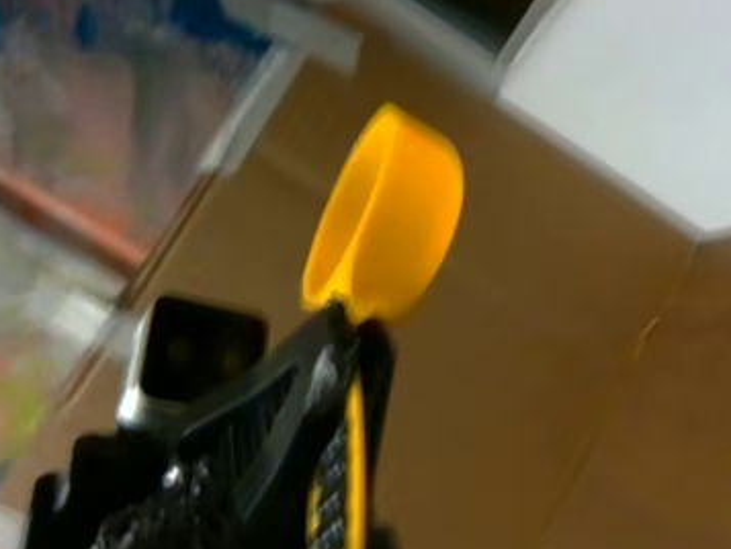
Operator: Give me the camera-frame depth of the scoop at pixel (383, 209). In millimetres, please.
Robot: 173 mm from the camera.
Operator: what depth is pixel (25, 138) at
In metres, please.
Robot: Pixel (25, 138) sits about 0.849 m away.
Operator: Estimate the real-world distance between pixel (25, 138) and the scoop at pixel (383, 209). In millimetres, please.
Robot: Roughly 799 mm.
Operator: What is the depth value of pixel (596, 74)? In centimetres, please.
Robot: Maybe 68.4 cm.
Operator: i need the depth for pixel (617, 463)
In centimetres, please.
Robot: The camera is 75.6 cm from pixel (617, 463).
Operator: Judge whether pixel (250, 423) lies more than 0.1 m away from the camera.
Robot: yes
